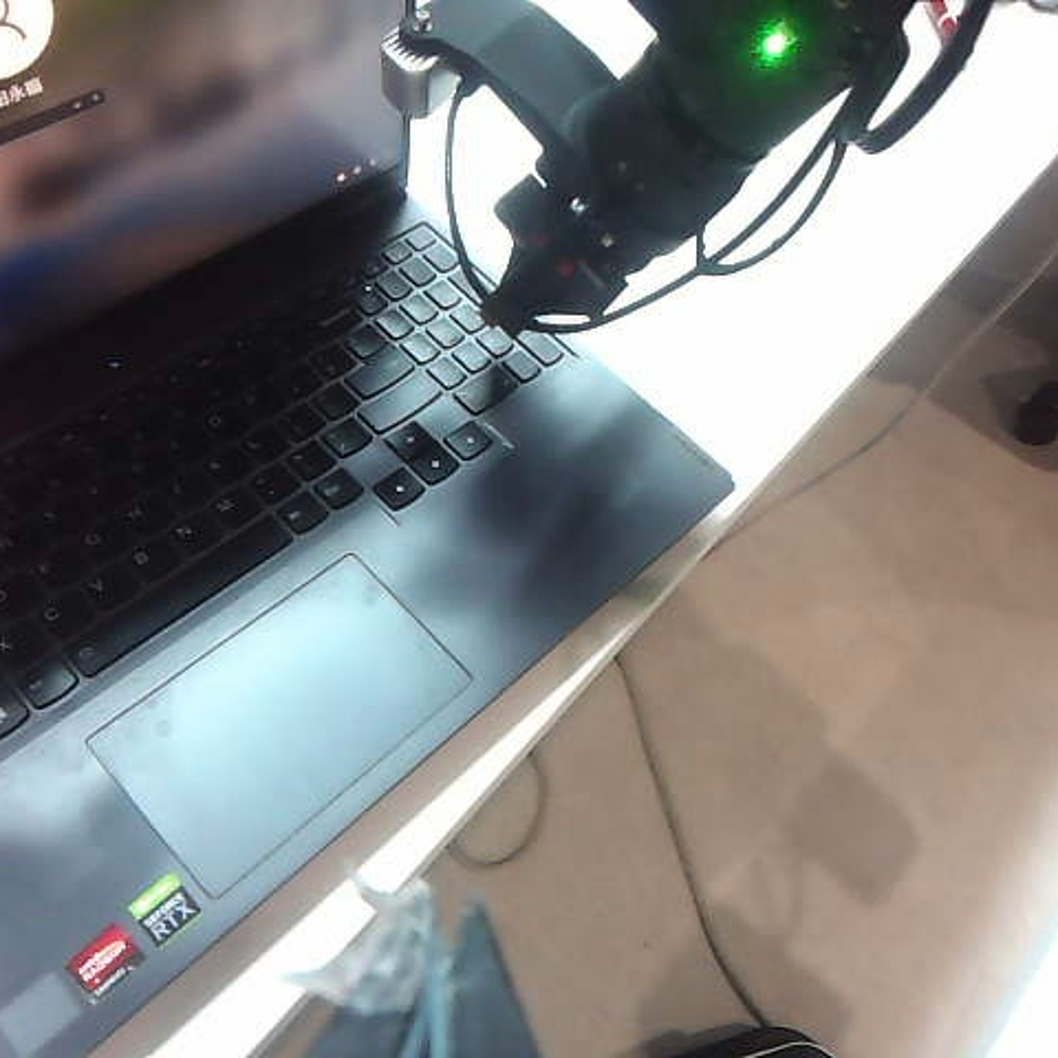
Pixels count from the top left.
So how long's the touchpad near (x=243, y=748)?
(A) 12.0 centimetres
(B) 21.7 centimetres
(A) 12.0 centimetres
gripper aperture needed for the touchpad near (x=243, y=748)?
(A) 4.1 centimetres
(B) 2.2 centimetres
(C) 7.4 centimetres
(C) 7.4 centimetres
